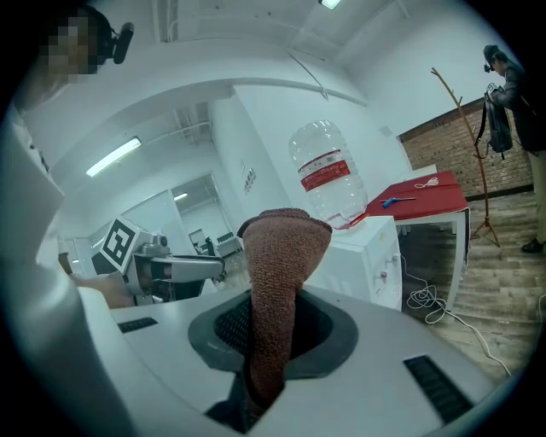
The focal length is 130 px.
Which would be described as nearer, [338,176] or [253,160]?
[338,176]

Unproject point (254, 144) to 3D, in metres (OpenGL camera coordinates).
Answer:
(-0.154, 0.550, -0.867)

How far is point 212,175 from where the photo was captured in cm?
240.4

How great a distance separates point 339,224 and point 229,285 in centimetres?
269.3

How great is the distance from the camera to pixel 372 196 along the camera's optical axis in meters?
1.115

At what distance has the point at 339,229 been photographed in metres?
0.514

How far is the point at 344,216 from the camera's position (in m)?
0.453

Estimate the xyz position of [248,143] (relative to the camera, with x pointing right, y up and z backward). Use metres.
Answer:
(-0.221, 0.618, -0.958)

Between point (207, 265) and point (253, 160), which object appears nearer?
point (207, 265)

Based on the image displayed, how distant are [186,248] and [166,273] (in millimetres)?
2576

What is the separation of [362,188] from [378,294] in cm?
42.6

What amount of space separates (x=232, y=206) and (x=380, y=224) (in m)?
2.399

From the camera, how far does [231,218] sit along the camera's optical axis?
2425mm

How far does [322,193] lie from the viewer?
46.0 centimetres

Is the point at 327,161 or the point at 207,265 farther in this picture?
the point at 327,161

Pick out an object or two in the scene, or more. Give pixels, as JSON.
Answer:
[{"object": "cloth", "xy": [277, 274]}]

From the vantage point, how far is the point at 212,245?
3.384 metres

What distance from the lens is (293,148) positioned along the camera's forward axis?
493 mm
